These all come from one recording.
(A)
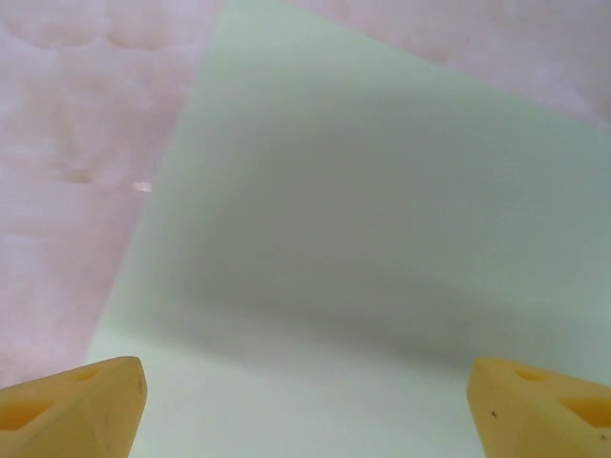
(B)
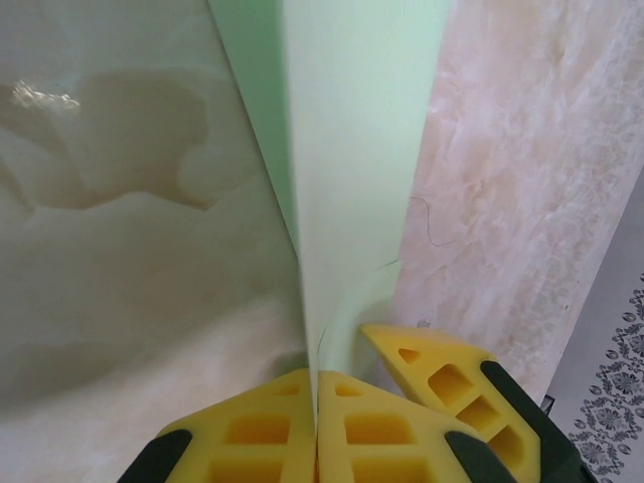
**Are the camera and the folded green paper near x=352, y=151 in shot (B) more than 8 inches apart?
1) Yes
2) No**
2

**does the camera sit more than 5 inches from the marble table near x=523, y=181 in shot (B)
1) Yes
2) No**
1

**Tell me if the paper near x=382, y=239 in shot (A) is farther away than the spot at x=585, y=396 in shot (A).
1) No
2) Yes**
2

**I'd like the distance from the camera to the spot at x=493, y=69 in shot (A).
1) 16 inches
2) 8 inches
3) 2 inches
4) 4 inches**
4

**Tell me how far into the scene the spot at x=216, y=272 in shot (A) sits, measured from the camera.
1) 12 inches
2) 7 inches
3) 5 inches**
3

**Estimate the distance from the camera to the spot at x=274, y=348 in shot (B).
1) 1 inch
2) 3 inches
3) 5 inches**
3

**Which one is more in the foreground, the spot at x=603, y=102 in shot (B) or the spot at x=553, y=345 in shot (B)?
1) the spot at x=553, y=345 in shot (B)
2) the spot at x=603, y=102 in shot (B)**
2

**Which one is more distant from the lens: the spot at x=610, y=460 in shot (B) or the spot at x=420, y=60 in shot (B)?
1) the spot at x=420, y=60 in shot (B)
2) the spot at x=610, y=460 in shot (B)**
2

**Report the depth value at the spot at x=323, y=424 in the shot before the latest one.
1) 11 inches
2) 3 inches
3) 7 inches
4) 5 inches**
4

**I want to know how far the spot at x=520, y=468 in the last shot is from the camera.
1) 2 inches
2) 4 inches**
2

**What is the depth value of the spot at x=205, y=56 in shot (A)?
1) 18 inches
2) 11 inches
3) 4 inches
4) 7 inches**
3

